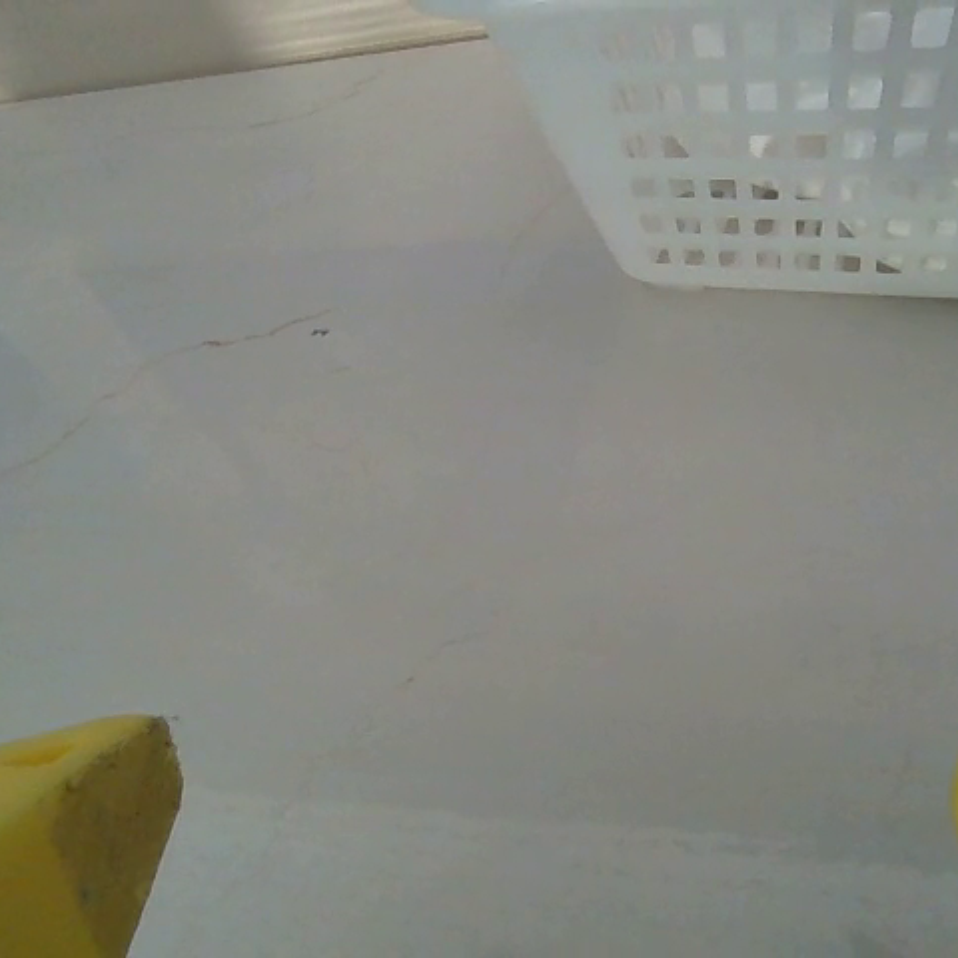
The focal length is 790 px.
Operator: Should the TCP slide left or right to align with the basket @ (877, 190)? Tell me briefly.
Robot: Going by the photo, right.
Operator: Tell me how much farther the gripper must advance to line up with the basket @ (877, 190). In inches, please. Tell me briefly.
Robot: Roughly 4.8 in.
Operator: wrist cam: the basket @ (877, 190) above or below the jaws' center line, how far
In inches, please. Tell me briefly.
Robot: Roughly 2.0 in up.
